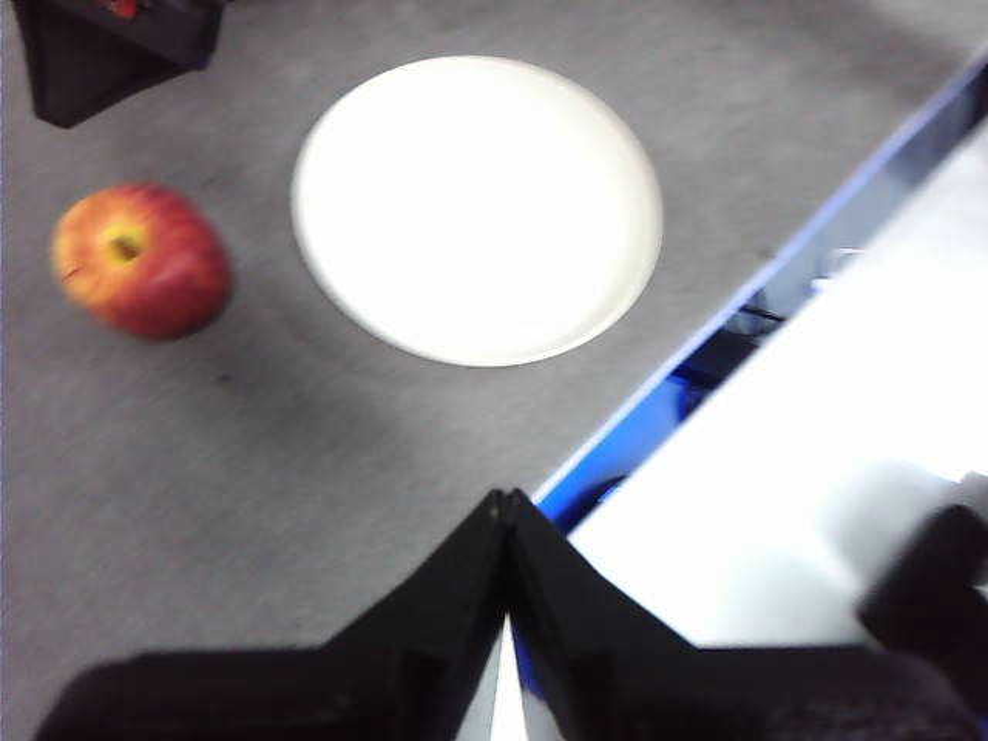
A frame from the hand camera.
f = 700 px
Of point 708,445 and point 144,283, point 144,283 is higher.
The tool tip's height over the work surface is 23.2 centimetres.
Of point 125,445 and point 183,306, point 183,306 is higher.
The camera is 35.7 centimetres above the work surface.
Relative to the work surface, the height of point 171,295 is 5.0 centimetres.
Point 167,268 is 5.8 centimetres above the work surface.
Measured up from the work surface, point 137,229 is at 6.3 centimetres.
